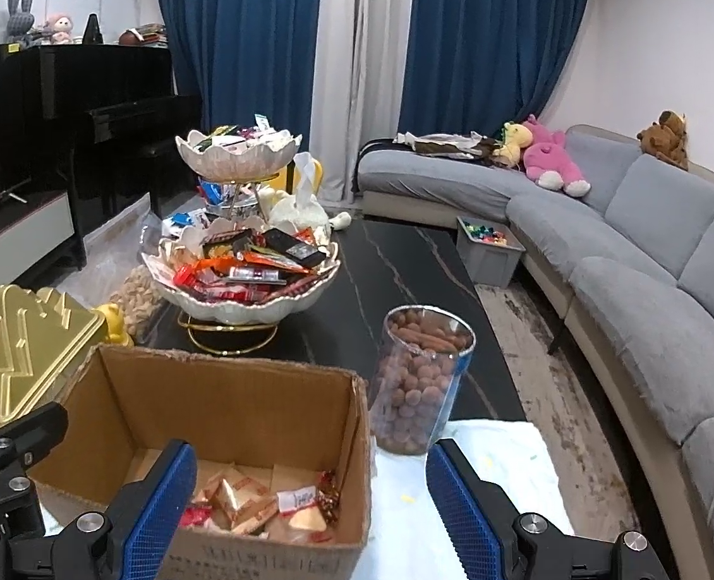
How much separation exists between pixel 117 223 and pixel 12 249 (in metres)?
1.04

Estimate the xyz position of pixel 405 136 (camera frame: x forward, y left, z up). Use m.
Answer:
(2.154, -0.297, 0.904)

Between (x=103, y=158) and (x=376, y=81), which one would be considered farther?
(x=376, y=81)

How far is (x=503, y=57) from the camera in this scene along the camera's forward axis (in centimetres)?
221.0

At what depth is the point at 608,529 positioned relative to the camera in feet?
2.30

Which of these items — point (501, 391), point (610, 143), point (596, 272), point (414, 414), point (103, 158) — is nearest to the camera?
point (414, 414)

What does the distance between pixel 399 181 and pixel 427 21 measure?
1336 mm

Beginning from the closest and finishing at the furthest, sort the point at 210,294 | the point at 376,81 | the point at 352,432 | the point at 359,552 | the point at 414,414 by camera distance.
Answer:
the point at 359,552
the point at 352,432
the point at 414,414
the point at 210,294
the point at 376,81

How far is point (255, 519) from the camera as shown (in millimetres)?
291

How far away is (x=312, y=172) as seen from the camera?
2.537 feet

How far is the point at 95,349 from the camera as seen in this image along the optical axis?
0.918 ft

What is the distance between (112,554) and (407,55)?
108.85 inches

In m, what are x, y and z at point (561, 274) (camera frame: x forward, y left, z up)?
(1.260, -0.733, 0.073)

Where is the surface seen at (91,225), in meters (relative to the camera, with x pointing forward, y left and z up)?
(1.706, 1.390, 0.387)

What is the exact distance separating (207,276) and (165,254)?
0.09 m

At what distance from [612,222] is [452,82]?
1369 millimetres

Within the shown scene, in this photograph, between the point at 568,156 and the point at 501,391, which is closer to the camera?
the point at 501,391

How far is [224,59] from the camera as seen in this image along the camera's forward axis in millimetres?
2169

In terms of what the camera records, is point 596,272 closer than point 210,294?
No

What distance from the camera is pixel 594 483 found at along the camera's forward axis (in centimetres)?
83.2

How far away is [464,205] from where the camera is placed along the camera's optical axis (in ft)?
6.08

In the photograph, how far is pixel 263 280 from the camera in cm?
49.4

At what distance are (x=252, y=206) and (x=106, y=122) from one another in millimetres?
1079
